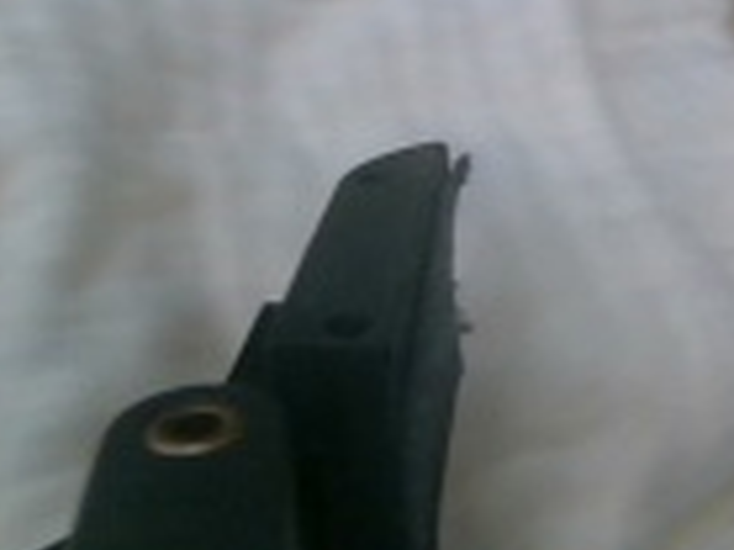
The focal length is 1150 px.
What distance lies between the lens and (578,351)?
0.443ft

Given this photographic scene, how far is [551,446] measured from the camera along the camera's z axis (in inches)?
4.99

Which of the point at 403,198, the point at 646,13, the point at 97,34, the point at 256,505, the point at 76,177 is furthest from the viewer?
the point at 646,13

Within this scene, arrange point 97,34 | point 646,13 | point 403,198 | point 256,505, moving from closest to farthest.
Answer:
point 256,505, point 403,198, point 97,34, point 646,13

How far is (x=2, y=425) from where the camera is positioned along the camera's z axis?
0.374ft

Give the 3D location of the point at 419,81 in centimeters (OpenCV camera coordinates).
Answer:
(0.8, -2.7, 16.2)

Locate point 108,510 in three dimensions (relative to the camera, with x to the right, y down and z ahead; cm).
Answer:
(-1.3, 1.2, 6.5)

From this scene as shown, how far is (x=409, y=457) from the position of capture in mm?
76

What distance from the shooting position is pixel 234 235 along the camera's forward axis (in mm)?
141

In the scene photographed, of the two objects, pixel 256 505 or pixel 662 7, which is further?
pixel 662 7

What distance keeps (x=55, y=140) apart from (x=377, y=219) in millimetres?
56

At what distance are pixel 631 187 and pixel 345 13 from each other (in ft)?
0.161

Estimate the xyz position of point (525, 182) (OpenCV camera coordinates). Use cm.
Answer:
(2.2, -1.2, 15.3)

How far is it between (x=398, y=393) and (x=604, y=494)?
64 mm

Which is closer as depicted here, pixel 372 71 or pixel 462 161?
pixel 462 161

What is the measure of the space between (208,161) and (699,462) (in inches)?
2.78

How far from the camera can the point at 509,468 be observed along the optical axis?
0.126 m

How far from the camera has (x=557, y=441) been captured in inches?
5.01

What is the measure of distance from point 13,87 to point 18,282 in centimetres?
2.9

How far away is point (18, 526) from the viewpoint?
0.107 m

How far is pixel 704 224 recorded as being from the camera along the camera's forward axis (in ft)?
0.516

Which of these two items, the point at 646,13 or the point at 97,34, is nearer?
the point at 97,34

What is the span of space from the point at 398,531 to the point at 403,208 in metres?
0.027
